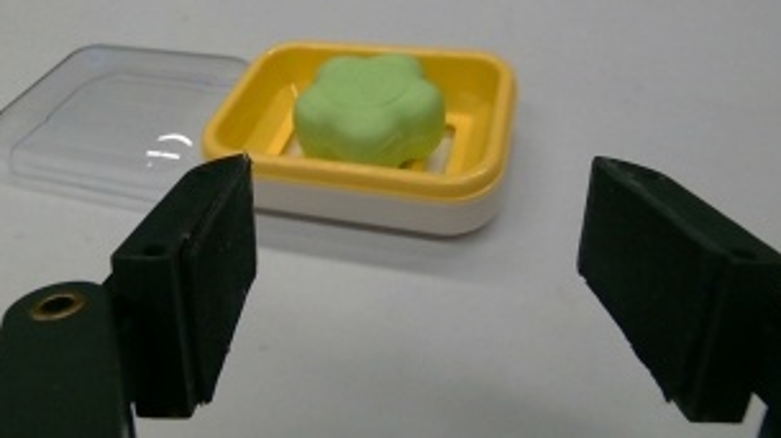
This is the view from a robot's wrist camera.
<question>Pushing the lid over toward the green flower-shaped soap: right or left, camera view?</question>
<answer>right</answer>
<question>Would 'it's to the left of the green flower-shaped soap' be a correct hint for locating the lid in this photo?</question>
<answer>yes</answer>
